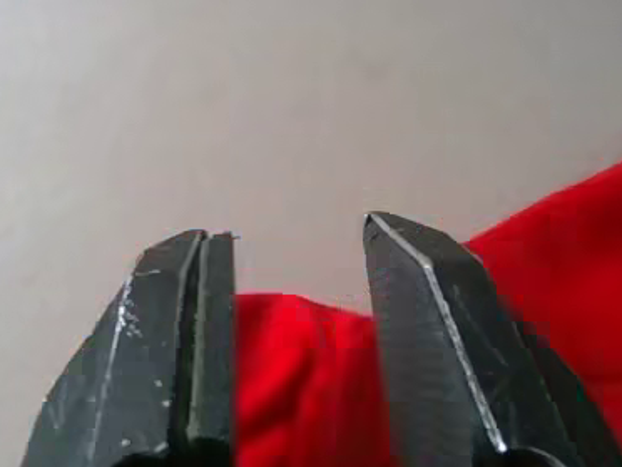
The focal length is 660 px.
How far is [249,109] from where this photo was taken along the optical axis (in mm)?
195

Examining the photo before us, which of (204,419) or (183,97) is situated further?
(183,97)

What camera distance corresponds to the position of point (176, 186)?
17.4cm

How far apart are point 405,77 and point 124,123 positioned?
0.295ft

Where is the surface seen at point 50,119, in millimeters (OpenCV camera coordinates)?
(-73, -32, 177)

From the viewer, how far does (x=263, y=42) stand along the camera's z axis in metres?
0.21

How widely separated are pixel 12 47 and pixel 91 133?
1.58 inches

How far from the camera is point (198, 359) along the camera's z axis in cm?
6.7

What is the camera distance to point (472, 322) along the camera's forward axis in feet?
0.23

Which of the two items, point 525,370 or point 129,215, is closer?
point 525,370

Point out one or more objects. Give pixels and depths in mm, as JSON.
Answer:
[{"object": "cloth", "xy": [303, 364], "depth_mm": 118}]

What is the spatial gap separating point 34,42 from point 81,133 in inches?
1.48

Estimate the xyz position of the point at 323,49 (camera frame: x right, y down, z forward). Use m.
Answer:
(0.004, -0.060, 0.215)

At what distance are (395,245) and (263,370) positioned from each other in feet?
0.13

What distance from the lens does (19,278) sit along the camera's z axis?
148 millimetres

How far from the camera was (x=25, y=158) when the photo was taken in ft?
0.55

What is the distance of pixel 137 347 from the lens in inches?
2.58

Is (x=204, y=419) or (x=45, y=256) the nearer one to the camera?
(x=204, y=419)
